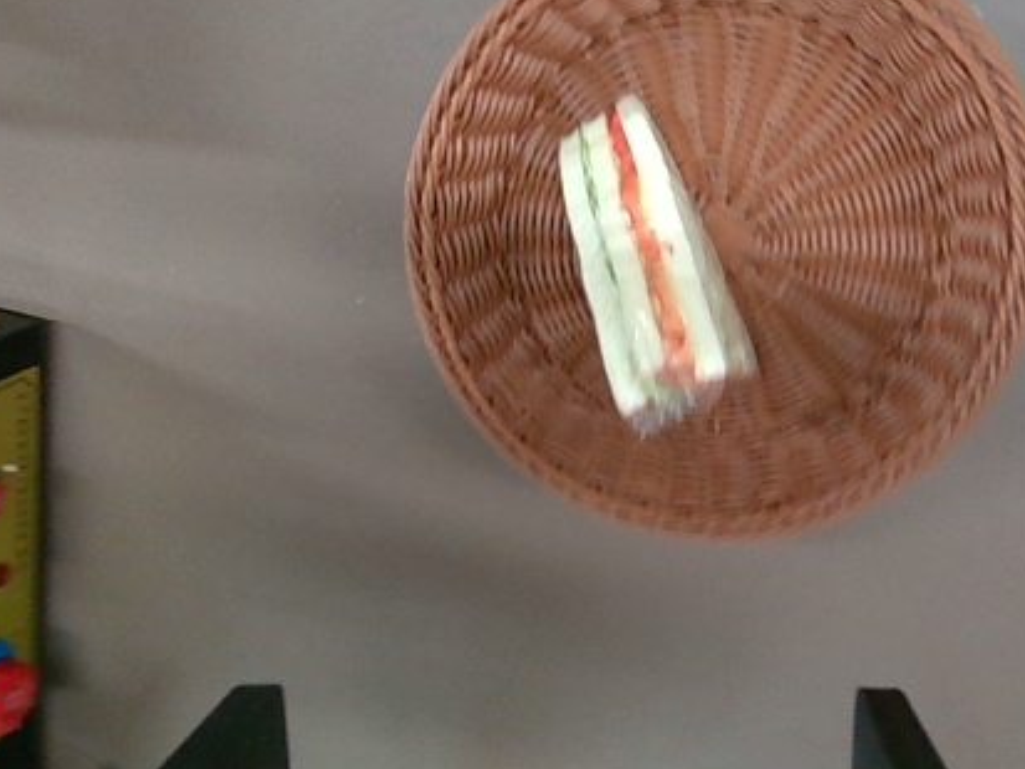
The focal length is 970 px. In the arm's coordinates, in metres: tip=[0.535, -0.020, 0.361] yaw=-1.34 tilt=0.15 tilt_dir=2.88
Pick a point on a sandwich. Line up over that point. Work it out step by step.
Sandwich: at (651, 269)
Going straight down, the gripper lands at: (656, 351)
Error right in the picture ≈ -0.004 m
Error up in the picture ≈ 0.029 m
Picture right, in the arm's axes = (cos(yaw), sin(yaw)) = (cos(-1.34), sin(-1.34)) = (0.229, -0.973)
Picture up, in the arm's axes = (-sin(yaw), cos(yaw)) = (0.973, 0.229)
Move = error right · picture right + error up · picture up = -0.004 · (0.229, -0.973) + 0.029 · (0.973, 0.229) = (0.027, 0.011) m
New position = tip + move = (0.535, -0.020) + (0.027, 0.011) = (0.562, -0.009) m
Length of the move = √(0.027² + 0.011²) = 0.029 m
Lined up to begin with (within 0.02 m)? 0.029 ≥ 0.02, so no
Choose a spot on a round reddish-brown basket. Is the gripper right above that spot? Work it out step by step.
Round reddish-brown basket: at (892, 157)
Going straight down, the gripper lands at: (656, 351)
Error right in the picture ≈ 0.108 m
Error up in the picture ≈ 0.070 m
Picture right, in the arm's axes = (cos(yaw), sin(yaw)) = (cos(-1.34), sin(-1.34)) = (0.229, -0.973)
Picture up, in the arm's axes = (-sin(yaw), cos(yaw)) = (0.973, 0.229)
Move = error right · picture right + error up · picture up = 0.108 · (0.229, -0.973) + 0.070 · (0.973, 0.229) = (0.093, -0.089) m
New position = tip + move = (0.535, -0.020) + (0.093, -0.089) = (0.628, -0.109) m
Length of the move = √(0.093² + (-0.089)²) = 0.129 m
Lined up (within 0.02 m)? 0.129 ≥ 0.02, so no
